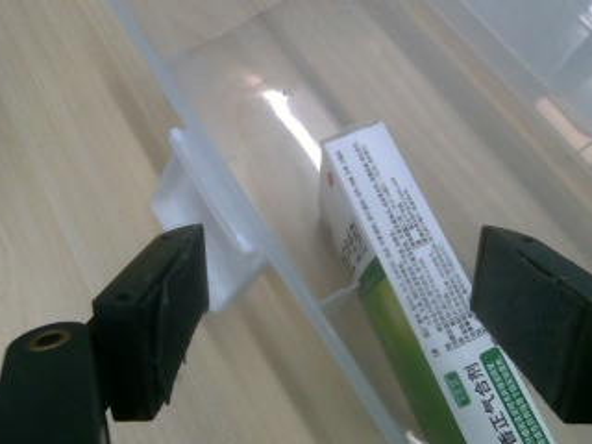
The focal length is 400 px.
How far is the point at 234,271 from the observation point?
0.169m

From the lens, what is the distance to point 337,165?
161mm

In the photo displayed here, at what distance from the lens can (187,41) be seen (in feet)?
0.983

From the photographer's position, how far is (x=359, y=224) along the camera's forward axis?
156mm

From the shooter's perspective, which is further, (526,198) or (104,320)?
(526,198)

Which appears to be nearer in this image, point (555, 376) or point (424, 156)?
point (555, 376)

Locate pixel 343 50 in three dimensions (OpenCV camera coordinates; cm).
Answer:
(3.5, -12.5, 29.2)

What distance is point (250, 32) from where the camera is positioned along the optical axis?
30.0cm

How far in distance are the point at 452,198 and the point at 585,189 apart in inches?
3.44

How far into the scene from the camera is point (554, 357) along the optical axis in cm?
7.2

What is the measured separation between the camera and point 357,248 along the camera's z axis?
17.1 centimetres

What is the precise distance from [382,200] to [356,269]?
0.053 m

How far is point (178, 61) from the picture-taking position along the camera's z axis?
294 millimetres

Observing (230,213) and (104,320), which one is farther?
(230,213)

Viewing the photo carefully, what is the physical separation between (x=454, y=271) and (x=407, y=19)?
0.230 meters

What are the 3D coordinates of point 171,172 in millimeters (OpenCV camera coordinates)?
(-57, -22, 185)

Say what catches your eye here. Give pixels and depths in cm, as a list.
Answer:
- box (393, 258): 14.8 cm

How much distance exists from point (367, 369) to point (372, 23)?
0.244 m
